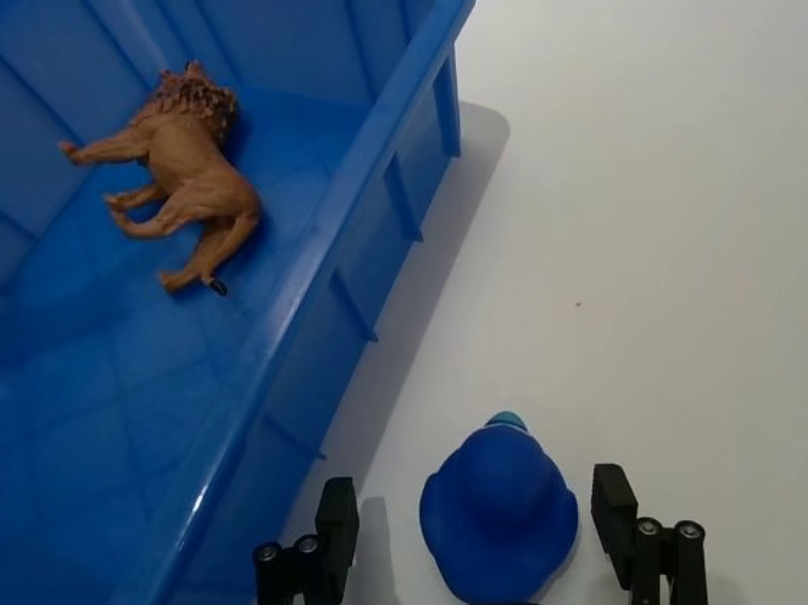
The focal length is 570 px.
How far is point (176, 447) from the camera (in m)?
0.199
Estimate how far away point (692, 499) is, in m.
0.184
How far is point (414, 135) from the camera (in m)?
0.198
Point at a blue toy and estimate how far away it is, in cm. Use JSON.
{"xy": [499, 518], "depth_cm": 15.2}
